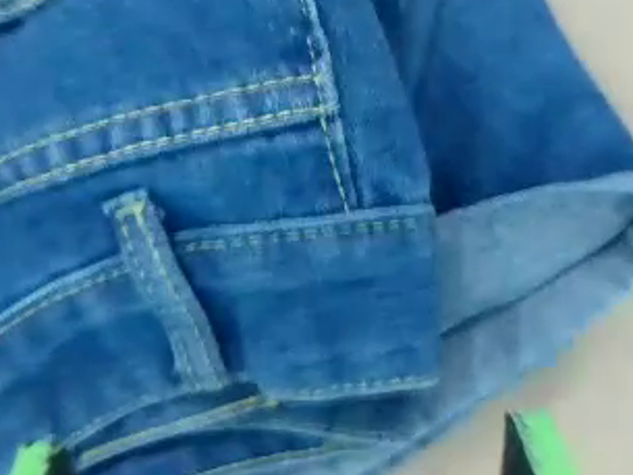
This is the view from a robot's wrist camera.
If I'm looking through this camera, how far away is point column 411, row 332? About 18 centimetres.
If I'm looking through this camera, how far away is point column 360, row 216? About 17 centimetres.
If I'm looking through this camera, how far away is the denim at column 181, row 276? About 18 centimetres.
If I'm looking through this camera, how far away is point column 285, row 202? About 17 centimetres.
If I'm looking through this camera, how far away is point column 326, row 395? About 18 centimetres.
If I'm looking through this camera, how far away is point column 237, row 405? About 20 centimetres.
